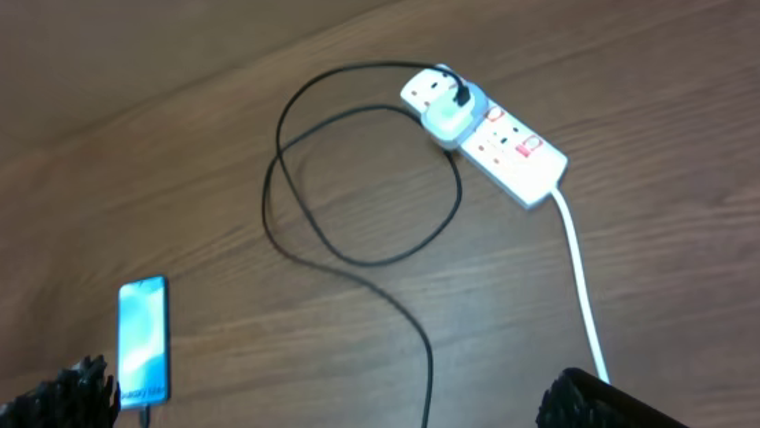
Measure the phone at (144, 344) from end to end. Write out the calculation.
Physical size ~ 15.9 cm
Opposite edges: (144, 279), (144, 405)
Size in pixels = 405 - 279 = 126 px
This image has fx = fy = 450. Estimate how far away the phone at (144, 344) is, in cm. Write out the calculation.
Distance = focal length * physical size / size in pixels = 450 * 15.9 / 126 = 56.8 cm
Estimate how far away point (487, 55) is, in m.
0.540
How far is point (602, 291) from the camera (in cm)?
43.0
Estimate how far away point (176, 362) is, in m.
0.552
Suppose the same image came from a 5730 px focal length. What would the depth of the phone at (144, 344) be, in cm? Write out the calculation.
Distance = focal length * physical size / size in pixels = 5730 * 15.9 / 126 = 723.1 cm
